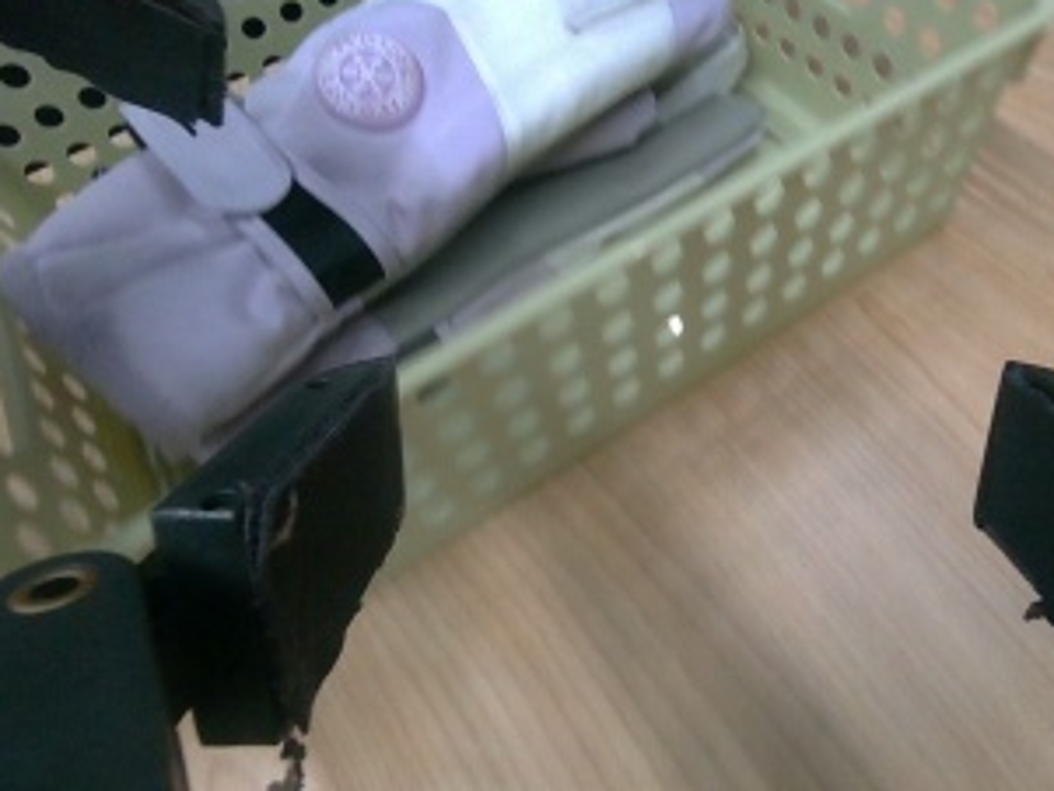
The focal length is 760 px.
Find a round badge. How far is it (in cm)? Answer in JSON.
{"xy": [372, 82], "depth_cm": 21.8}
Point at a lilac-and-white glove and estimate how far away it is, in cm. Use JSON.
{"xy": [187, 278], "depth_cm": 18.7}
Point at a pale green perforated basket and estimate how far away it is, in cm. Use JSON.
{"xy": [26, 481], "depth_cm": 16.9}
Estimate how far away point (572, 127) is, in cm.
22.5
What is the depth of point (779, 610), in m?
0.20
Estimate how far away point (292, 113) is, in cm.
21.5
